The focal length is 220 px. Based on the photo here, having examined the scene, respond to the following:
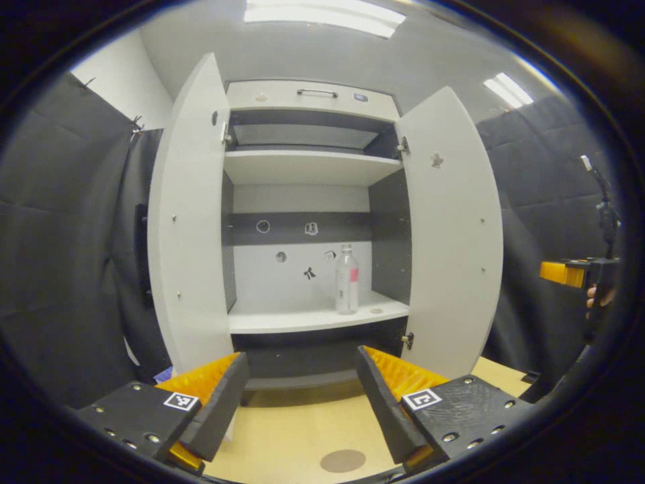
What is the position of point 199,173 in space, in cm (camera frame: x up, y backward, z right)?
(12.2, -27.3, -18.5)

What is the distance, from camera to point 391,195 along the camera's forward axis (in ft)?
2.144

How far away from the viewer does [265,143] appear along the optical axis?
0.697 m

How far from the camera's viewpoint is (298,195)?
0.742m

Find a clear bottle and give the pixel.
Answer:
(345,289)

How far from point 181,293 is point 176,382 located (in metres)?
0.151

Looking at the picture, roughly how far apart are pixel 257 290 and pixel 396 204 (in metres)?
0.558

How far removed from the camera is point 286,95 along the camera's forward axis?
48.4 centimetres

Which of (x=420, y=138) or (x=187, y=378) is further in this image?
(x=420, y=138)

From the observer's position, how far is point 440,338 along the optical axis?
15.82 inches

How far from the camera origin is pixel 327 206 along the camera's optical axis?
2.530 feet

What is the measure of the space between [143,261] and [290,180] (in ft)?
2.454

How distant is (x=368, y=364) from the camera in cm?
11.6

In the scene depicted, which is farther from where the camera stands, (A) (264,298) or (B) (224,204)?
(A) (264,298)

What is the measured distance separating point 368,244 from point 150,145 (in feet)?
4.112

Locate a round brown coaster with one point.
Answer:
[342,461]

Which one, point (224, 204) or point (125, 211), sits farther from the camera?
point (125, 211)

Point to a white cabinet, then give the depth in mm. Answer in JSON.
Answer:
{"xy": [309, 107], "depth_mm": 499}

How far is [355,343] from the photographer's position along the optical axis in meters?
0.704

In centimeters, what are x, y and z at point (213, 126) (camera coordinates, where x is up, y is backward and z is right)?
(26.1, -32.5, -20.3)
